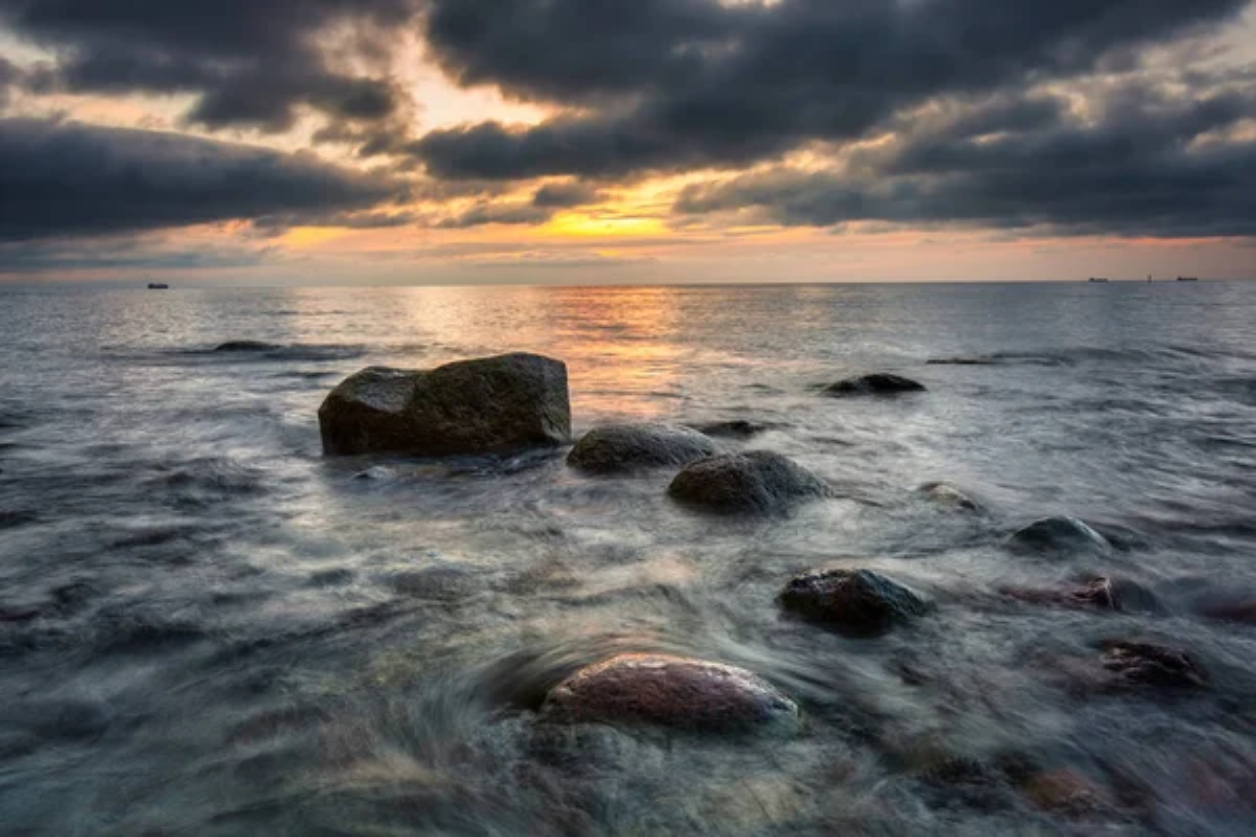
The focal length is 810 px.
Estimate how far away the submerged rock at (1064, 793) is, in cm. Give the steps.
Edge pixels: (1023, 784), (1106, 802)
Real span ≈ 35.7 cm
Span in pixels = √((1106 - 1023)² + (802 - 784)²) = 85 px
Depth = focal length · real span / span in pixels = 810 · 35.7 / 85 = 340.2 cm
